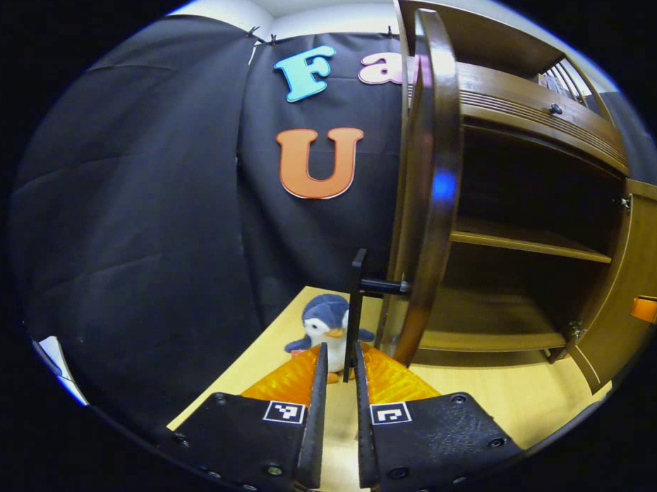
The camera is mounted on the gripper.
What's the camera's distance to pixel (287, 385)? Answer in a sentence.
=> I'd say 8.3 centimeters.
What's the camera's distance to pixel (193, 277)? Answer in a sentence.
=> I'd say 61.4 centimeters.
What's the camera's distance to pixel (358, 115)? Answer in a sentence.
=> I'd say 67.7 centimeters.
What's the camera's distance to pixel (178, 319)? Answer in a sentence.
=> I'd say 56.0 centimeters.
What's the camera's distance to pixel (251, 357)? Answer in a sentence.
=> I'd say 43.7 centimeters.
